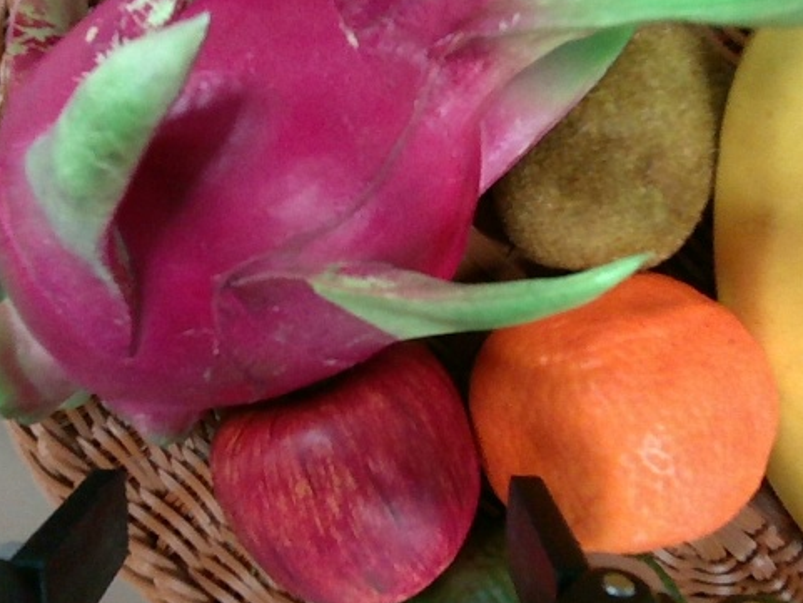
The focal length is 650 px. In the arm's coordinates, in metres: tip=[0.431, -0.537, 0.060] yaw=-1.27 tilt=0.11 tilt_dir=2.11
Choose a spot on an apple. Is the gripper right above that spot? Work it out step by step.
Apple: at (351, 475)
Where the gripper would land: (318, 512)
Gap right in the picture ≈ 0.010 m
Gap up in the picture ≈ 0.017 m
Picture right, in the arm's axes = (cos(yaw), sin(yaw)) = (cos(-1.27), sin(-1.27)) = (0.296, -0.955)
Picture up, in the arm's axes = (-sin(yaw), cos(yaw)) = (0.955, 0.296)
Move = gap right × picture right + gap up × picture up = 0.010 × (0.296, -0.955) + 0.017 × (0.955, 0.296) = (0.019, -0.005) m
New position = tip + move = (0.431, -0.537) + (0.019, -0.005) = (0.450, -0.542) m
Distance to move = √(0.019² + (-0.005)²) = 0.01965 m
Lined up (within 0.02 m)? 0.01965 < 0.02, so yes
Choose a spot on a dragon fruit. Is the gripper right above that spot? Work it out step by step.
Dragon fruit: at (239, 179)
Where the gripper would land: (318, 512)
Gap right in the picture ≈ -0.002 m
Gap up in the picture ≈ 0.083 m
Picture right, in the arm's axes = (cos(yaw), sin(yaw)) = (cos(-1.27), sin(-1.27)) = (0.296, -0.955)
Picture up, in the arm's axes = (-sin(yaw), cos(yaw)) = (0.955, 0.296)
Move = gap right × picture right + gap up × picture up = -0.002 × (0.296, -0.955) + 0.083 × (0.955, 0.296) = (0.079, 0.026) m
New position = tip + move = (0.431, -0.537) + (0.079, 0.026) = (0.510, -0.511) m
Distance to move = √(0.079² + 0.026²) = 0.083 m
Lined up (within 0.02 m)? 0.083 ≥ 0.02, so no
